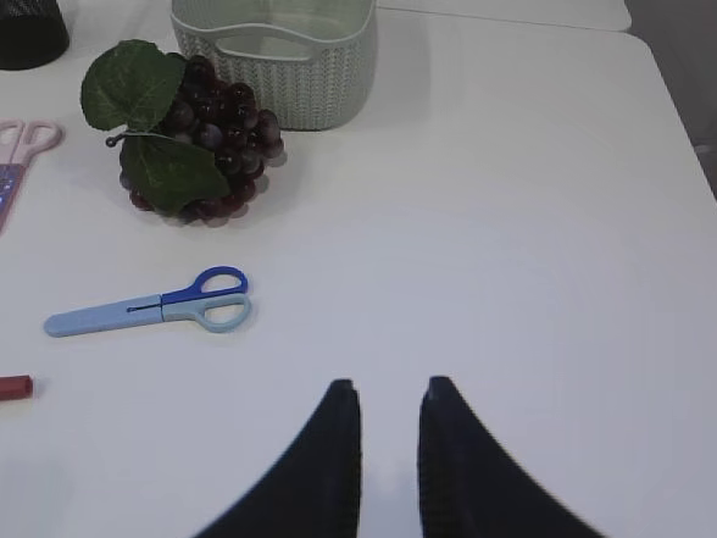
the blue scissors seen at column 153, row 304 distance (gripper tips) - 30.7cm.
